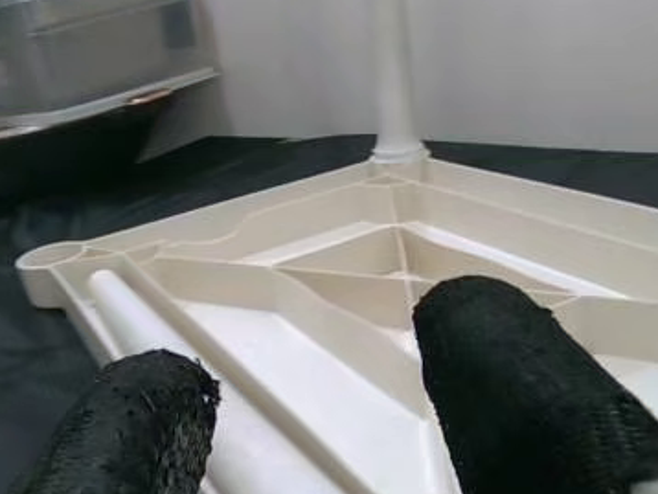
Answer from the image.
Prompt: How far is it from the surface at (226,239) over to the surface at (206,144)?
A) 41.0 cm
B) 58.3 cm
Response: A

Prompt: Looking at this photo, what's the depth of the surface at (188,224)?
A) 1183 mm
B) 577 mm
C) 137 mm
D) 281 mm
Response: B

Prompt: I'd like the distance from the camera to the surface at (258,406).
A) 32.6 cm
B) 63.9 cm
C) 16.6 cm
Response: A

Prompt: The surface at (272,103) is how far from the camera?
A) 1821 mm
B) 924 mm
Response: B

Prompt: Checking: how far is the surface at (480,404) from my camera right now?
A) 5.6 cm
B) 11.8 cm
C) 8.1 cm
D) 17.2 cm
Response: C

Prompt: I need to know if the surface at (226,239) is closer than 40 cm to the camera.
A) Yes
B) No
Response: B

